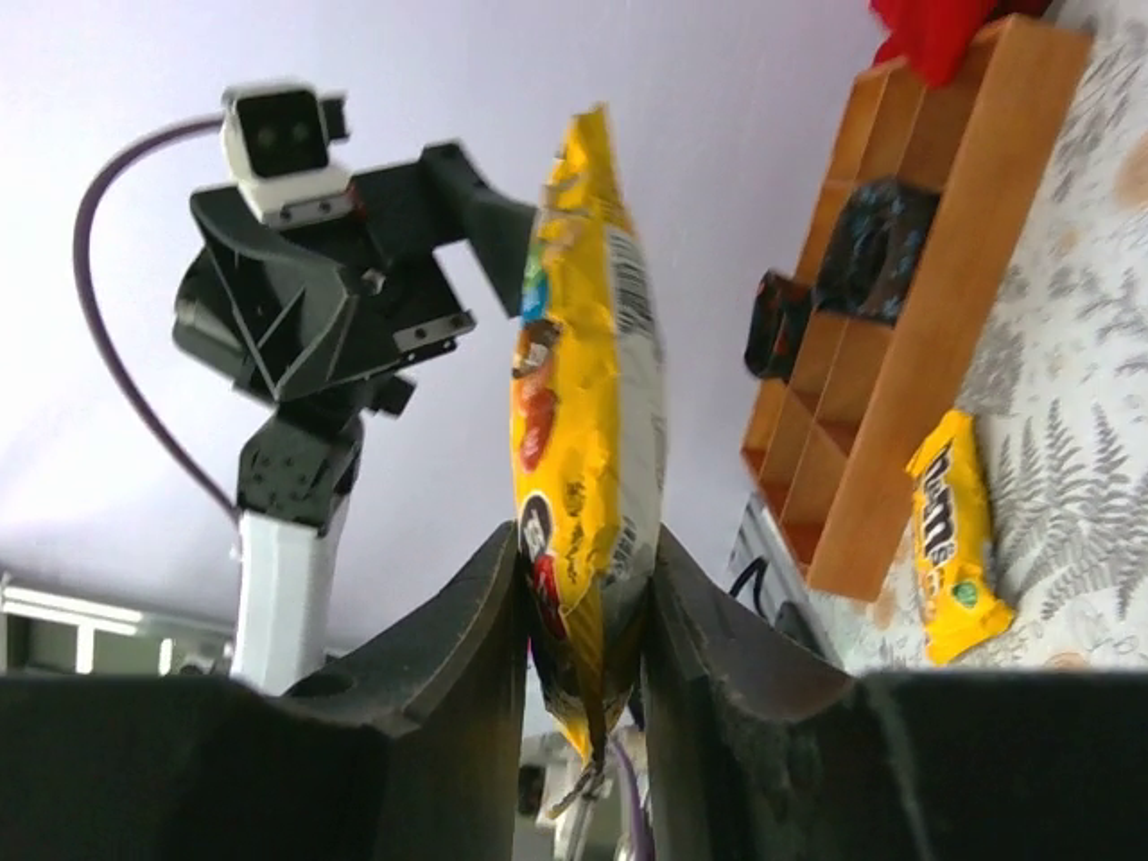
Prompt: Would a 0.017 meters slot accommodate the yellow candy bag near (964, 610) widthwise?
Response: no

